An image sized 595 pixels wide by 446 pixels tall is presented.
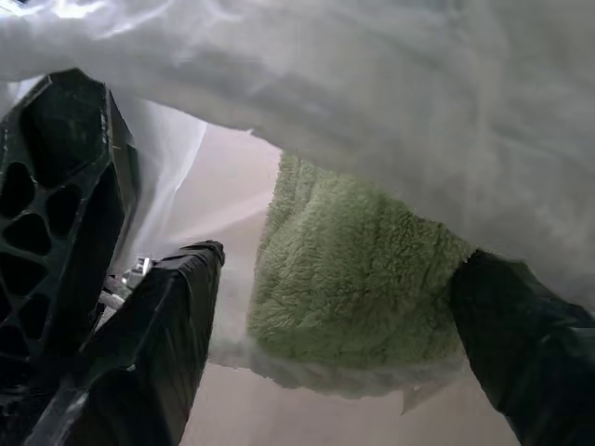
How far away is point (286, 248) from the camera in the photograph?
0.093 metres

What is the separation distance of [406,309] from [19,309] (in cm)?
7.8

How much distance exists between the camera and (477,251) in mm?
81

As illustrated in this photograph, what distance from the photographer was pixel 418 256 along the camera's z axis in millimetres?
80

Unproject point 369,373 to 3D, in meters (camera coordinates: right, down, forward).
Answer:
(0.020, 0.039, 0.095)

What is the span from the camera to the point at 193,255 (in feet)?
0.285

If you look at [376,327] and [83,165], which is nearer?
[83,165]

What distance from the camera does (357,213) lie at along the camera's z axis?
0.083m

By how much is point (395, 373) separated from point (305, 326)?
0.096 ft

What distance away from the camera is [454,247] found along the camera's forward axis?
80mm

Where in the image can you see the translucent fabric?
(372, 103)

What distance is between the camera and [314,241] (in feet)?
0.288

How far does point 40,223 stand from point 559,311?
90 millimetres

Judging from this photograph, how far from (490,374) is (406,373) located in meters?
0.026

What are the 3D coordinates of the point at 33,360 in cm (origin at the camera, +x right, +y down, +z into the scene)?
(-4.5, 2.4, 6.3)

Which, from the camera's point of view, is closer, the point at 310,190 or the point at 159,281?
the point at 159,281

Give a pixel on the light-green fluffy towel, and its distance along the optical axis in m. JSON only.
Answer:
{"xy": [353, 280], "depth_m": 0.083}

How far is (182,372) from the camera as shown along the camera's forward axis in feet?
0.221
